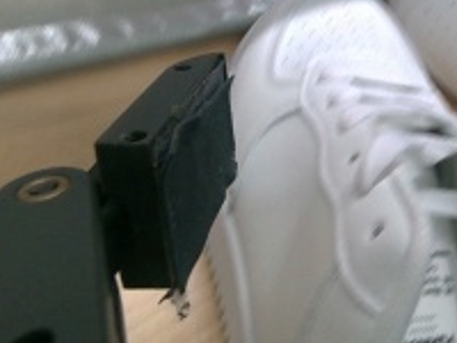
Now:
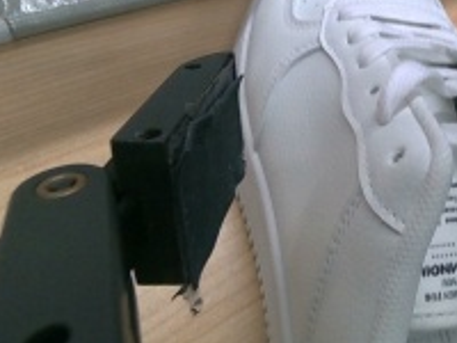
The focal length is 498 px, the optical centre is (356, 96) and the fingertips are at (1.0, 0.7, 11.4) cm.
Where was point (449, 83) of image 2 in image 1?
[428, 149]
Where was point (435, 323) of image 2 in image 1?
out of view
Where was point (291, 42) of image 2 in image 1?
[271, 102]
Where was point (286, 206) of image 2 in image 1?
[259, 275]
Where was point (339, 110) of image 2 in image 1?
[317, 178]
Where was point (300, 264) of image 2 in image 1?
[272, 340]
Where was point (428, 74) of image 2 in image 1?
[408, 141]
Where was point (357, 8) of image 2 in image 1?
[339, 69]
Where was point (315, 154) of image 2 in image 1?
[290, 222]
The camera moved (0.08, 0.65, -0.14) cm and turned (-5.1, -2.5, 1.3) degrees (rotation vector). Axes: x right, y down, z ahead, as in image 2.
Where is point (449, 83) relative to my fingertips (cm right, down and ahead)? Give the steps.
In image 1: (428, 149)
Lens distortion: small
Without the rotation = (428, 149) rotated by (5.1, 2.5, -1.3) degrees = (451, 103)
Disparity in y = 103 - 83 = 20 px
Pixels from centre = 103 - 96 = 7 px
Depth = (focal length × move down - pixels from centre × move ahead) / disparity = (498 × 0.65 - 7 × (-0.14)) / 20 = (323.7 - (-0.98)) / 20 = 324.68 / 20 = 16.2 cm
Right of the camera = (x - centre x) × depth / focal length = (449 - 356) × 16.2 / 498 = 3.0 cm
Down from the camera = (y - centre y) × depth / focal length = (83 - 96) × 16.2 / 498 = -0.4 cm
Offset = (right, down, depth) - fingertips = (3.0, -0.4, 16.2) - (1.0, 0.7, 11.4) = (2.0, -1.1, 4.8) cm
Between the fingers? no
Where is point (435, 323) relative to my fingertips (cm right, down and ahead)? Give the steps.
In image 1: out of view, so can't triangulate
Depth by eye ≈ 15.7 cm
Right of the camera = (x - centre x) × depth / focal length = (435 - 356) × 15.7 / 498 = 2.5 cm
Down from the camera = (y - centre y) × depth / focal length = (323 - 96) × 15.7 / 498 = 7.2 cm
Offset = (right, down, depth) - fingertips = (2.5, 7.2, 15.7) - (1.0, 0.7, 11.4) = (1.5, 6.5, 4.3) cm
Between the fingers? no
